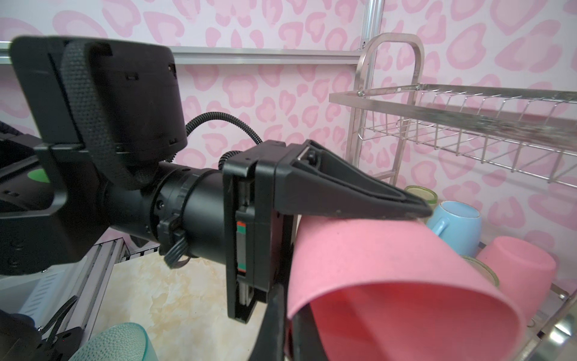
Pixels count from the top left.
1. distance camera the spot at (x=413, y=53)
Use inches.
19.7 inches
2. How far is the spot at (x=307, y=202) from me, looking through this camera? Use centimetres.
9.2 centimetres
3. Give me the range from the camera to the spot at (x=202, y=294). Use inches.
15.5 inches
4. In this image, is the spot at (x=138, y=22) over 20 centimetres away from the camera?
yes
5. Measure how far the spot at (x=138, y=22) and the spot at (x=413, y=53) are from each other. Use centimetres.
60.6 centimetres
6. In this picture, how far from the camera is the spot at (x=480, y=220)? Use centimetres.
32.9 centimetres
